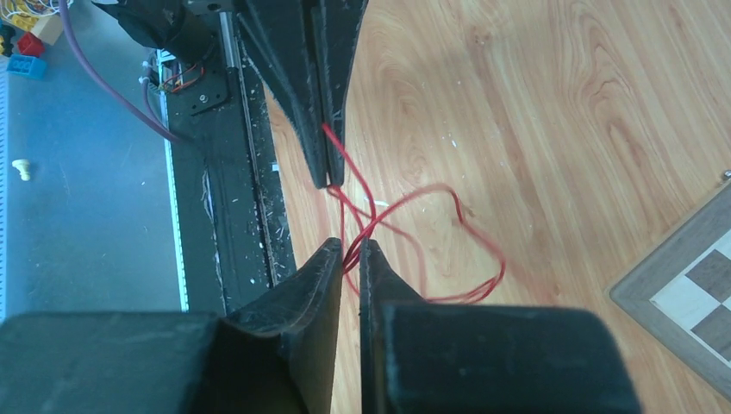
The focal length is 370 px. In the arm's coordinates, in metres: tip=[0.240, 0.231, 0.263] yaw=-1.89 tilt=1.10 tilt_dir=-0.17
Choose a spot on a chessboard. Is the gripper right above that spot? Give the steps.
Chessboard: pixel (673, 293)
Going straight down, the gripper lands at: (424, 268)
Error right in the picture ~ 0.205 m
Error up in the picture ~ -0.024 m
Picture right, in the arm's axes = (cos(yaw), sin(yaw)) = (cos(-1.89), sin(-1.89)) = (-0.314, -0.949)
Picture up, in the arm's axes = (-sin(yaw), cos(yaw)) = (0.949, -0.314)
Move = error right * picture right + error up * picture up = 0.205 * (-0.314, -0.949) + (-0.024) * (0.949, -0.314) = (-0.087, -0.187) m
Target = tip + move = (0.240, 0.231) + (-0.087, -0.187) = (0.153, 0.044) m
Distance to move = sqrt((-0.087)**2 + (-0.187)**2) = 0.206 m
Lined up (within 0.02 m)? 0.206 >= 0.02, so no
